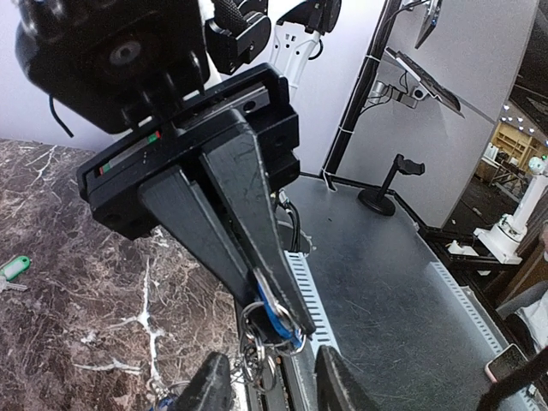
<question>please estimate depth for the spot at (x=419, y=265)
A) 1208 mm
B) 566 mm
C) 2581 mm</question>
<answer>B</answer>
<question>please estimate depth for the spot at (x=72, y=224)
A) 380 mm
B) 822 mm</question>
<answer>A</answer>
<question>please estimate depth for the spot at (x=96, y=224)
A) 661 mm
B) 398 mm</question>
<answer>B</answer>
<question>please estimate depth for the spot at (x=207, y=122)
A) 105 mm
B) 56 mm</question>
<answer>A</answer>
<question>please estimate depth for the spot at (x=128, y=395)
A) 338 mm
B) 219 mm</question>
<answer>B</answer>
